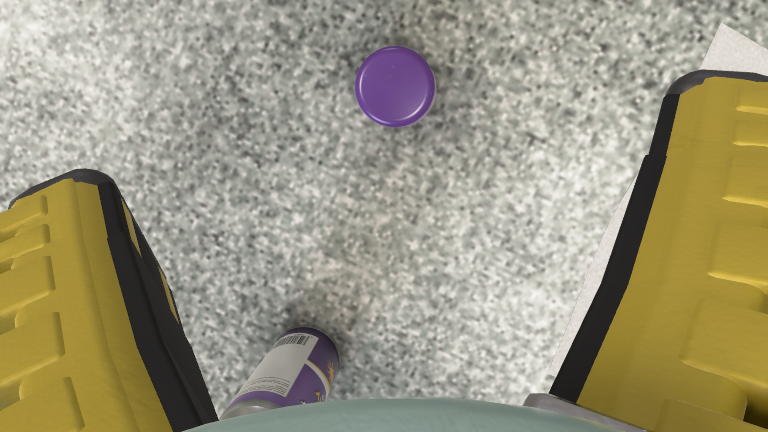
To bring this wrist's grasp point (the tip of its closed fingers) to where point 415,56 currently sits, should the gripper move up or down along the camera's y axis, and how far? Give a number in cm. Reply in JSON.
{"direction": "up", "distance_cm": 8.9}

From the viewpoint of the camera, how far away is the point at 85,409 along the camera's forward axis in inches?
2.88

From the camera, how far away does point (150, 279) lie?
0.341 ft

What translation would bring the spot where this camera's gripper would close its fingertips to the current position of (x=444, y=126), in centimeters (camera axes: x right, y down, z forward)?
(3.7, -5.6, 30.1)

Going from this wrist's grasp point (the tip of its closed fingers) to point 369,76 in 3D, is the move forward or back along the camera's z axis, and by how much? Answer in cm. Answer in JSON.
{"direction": "forward", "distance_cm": 25.9}

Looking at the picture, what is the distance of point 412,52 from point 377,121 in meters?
0.043

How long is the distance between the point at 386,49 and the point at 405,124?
1.71 inches

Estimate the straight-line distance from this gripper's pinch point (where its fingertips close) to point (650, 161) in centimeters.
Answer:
4.5

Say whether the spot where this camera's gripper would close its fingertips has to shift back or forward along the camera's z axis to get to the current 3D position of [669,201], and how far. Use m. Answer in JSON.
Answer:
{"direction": "back", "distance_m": 0.035}

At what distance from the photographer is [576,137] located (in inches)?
16.28

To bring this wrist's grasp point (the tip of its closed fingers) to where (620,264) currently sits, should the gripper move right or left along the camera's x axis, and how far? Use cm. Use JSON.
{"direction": "right", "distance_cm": 2.7}

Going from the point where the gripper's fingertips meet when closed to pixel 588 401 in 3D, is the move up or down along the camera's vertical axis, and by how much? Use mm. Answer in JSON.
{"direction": "down", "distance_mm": 19}

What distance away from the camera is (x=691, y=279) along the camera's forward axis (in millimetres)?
72

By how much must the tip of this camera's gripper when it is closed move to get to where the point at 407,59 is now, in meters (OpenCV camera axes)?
(0.012, -0.087, 0.255)

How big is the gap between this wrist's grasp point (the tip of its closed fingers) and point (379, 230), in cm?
31.5

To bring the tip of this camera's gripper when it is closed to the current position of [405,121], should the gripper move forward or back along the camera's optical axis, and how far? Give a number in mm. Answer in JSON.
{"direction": "forward", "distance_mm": 261}

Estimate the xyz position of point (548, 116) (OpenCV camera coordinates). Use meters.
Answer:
(0.102, -0.062, 0.413)

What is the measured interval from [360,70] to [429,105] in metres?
0.044

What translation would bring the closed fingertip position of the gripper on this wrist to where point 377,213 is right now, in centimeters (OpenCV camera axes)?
(-0.5, -0.1, 31.4)

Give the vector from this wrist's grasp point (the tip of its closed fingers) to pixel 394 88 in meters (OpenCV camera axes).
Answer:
(0.005, -0.071, 0.258)
